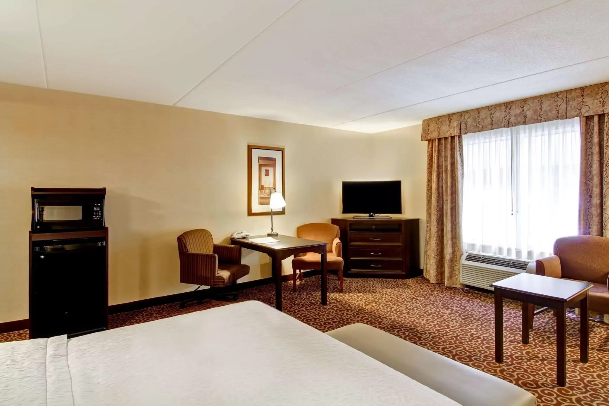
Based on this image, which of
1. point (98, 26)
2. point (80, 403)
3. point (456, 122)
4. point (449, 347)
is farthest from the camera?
point (456, 122)

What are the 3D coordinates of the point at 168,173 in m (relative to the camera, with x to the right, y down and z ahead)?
(-1.74, -0.38, 4.26)

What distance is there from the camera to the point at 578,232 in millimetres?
3666

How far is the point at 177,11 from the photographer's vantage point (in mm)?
2126

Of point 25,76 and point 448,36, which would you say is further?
point 25,76

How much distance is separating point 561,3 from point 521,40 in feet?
1.66

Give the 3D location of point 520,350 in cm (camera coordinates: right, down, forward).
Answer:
(189, 129, 286)

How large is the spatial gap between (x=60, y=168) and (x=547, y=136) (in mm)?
5664

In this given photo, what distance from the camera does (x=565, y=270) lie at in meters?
3.53

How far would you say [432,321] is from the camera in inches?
140

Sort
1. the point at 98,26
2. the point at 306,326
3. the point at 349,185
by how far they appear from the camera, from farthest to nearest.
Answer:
the point at 349,185
the point at 98,26
the point at 306,326

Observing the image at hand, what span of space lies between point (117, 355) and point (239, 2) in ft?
6.67

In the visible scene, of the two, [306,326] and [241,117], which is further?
[241,117]

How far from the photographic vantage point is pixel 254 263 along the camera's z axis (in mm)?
5012

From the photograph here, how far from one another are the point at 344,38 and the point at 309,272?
13.4 feet

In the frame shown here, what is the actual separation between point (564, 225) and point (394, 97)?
8.32 feet

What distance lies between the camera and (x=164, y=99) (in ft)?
13.1

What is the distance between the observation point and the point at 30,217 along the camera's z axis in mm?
3434

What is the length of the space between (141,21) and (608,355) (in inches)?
176

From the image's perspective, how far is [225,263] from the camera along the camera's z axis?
4.49 m

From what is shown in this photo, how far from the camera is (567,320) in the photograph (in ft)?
11.8

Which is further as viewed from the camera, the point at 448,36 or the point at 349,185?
the point at 349,185

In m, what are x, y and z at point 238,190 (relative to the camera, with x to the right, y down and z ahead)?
(-0.96, -0.18, 4.84)
